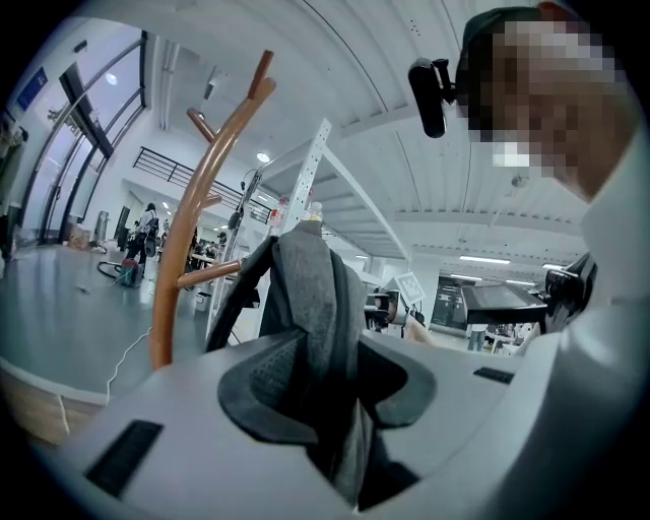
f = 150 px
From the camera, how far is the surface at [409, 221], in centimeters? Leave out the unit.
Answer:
264.0
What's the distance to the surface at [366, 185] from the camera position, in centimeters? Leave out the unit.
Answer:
222.3
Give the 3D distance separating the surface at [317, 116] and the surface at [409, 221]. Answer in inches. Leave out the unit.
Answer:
91.0
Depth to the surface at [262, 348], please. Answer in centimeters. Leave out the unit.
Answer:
7.2
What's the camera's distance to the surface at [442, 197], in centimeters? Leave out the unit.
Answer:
196.5
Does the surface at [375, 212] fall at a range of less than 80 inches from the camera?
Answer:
yes
